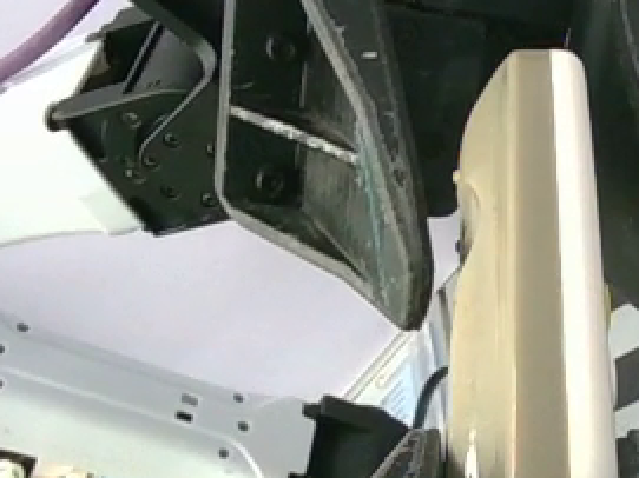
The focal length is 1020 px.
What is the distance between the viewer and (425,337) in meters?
0.849

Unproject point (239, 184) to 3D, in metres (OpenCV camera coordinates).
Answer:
(-0.016, -0.012, 0.237)

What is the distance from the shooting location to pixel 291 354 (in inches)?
35.59

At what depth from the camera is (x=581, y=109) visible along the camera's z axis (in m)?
0.160

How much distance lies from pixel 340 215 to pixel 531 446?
0.335 ft

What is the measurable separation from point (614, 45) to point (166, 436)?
0.360 m

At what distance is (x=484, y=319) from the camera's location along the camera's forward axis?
0.138m

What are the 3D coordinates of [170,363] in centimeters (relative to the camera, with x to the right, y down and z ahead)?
(-12.1, 10.8, 90.6)

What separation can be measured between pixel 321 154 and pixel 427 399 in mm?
554

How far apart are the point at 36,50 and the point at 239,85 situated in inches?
8.42

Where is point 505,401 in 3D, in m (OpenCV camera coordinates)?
(0.023, 0.020, 0.123)

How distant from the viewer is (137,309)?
0.877 meters

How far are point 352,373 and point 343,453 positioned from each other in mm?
371

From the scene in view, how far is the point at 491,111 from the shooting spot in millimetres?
166

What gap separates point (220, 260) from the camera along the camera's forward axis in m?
0.855

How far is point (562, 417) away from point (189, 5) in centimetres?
24.8

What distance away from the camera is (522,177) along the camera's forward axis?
15.0 centimetres

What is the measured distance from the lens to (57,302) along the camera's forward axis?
0.871 m
